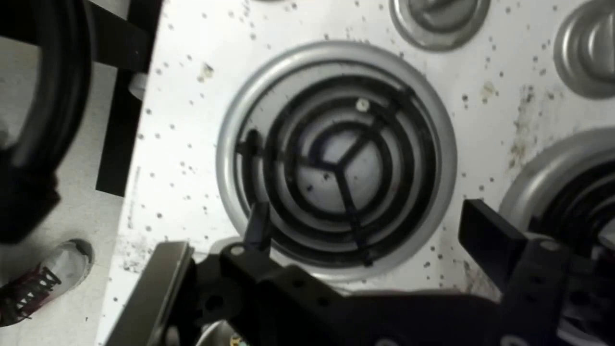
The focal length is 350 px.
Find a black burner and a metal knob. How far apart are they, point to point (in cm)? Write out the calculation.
Black burner: at (359, 233), depth ≈ 20.3 cm
Metal knob: at (438, 24), depth ≈ 19.0 cm
Difference in the image plane ≈ 12.2 cm
Depth difference = 20.3 − 19.0 = 1.3 cm
Total distance = √(difference in the image plane² + depth difference²) = √(12.2² + 1.3²) = 12.3 cm
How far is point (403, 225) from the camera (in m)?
0.202
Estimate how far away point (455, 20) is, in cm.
19.0
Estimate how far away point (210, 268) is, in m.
0.111
